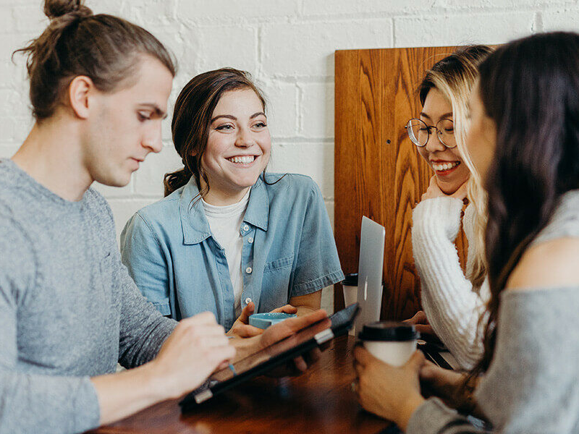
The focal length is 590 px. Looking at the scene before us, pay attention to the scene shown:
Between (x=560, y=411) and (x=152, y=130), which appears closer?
(x=560, y=411)

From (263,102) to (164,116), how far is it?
72 centimetres

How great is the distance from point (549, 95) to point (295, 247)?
100 cm

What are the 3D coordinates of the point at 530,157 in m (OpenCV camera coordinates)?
(0.29, -0.07, 0.71)

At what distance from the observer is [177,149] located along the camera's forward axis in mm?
1644

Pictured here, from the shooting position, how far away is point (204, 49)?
1.86m

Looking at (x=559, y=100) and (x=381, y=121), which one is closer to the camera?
(x=559, y=100)

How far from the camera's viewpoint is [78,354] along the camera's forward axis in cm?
90

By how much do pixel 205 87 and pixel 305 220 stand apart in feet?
1.50

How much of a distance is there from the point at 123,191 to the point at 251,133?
1.92 ft

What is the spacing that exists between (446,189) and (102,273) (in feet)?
2.93

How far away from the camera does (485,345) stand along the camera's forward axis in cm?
89

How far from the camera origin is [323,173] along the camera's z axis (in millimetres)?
1824

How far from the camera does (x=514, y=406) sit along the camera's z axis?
620 millimetres

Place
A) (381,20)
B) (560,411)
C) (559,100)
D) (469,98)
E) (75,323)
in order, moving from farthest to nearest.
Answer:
1. (381,20)
2. (469,98)
3. (75,323)
4. (559,100)
5. (560,411)

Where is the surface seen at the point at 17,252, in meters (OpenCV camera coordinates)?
(-0.36, 0.05, 0.78)

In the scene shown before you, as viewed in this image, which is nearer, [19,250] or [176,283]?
[19,250]

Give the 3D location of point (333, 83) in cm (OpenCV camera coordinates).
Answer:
(13, -41, 179)

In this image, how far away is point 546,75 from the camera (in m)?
0.72

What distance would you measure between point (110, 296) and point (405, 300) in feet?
3.39

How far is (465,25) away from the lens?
170 cm

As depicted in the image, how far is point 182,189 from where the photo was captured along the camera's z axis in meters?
1.64

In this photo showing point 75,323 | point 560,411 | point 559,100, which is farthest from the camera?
point 75,323
